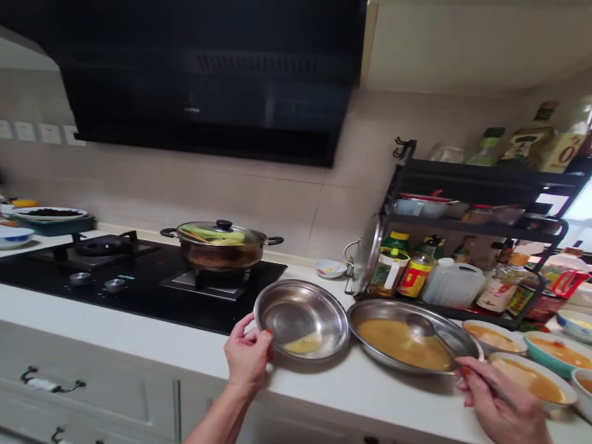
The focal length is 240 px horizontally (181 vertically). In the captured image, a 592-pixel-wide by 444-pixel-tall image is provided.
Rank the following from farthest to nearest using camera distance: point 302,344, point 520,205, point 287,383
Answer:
point 520,205 → point 302,344 → point 287,383

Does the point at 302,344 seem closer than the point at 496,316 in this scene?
Yes

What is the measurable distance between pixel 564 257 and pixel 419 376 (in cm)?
60.7

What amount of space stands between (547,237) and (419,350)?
500 millimetres

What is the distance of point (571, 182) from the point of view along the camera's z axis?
62.2cm

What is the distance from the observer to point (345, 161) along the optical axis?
2.637ft

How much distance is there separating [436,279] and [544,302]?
12.30 inches

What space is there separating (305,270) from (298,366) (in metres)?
0.467

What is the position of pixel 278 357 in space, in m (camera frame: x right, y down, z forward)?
(-0.031, 0.324, 0.398)

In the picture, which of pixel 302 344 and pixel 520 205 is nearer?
pixel 302 344

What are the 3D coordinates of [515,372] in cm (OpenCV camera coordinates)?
(39.9, 36.0, 39.7)

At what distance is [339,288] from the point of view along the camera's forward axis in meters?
0.744

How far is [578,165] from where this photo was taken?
628 mm

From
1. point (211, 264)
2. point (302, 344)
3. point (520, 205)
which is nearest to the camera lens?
point (302, 344)

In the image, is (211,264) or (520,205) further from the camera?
(520,205)

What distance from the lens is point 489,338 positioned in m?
0.496

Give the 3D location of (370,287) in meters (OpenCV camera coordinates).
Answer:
(0.224, 0.263, 0.701)

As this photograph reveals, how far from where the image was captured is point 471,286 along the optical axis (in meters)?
0.639

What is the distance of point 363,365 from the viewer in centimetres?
41.3

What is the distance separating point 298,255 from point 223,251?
0.382 metres

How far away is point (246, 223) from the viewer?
1.083 metres

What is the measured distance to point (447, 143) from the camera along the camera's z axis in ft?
2.182

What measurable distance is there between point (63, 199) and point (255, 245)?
1305mm
